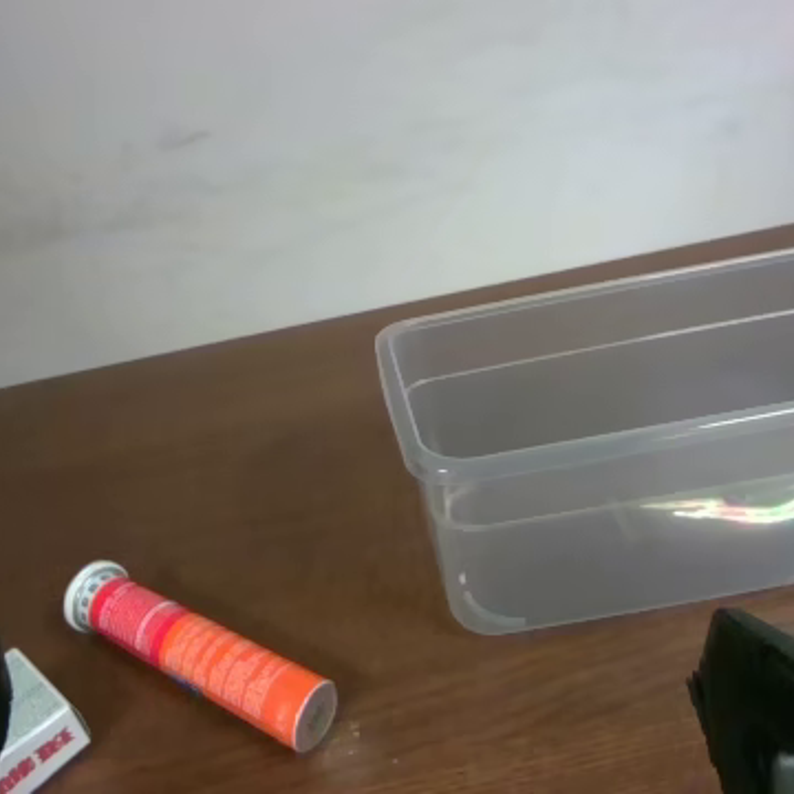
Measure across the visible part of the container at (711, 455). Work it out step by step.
Real size ≈ 14.9 cm
Edge pixels: (714, 265), (771, 586)
Size in pixels = √((771 − 714)² + (586 − 265)²) = 326 px
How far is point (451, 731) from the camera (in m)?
0.268
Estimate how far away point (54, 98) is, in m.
0.524
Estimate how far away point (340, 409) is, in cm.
48.9
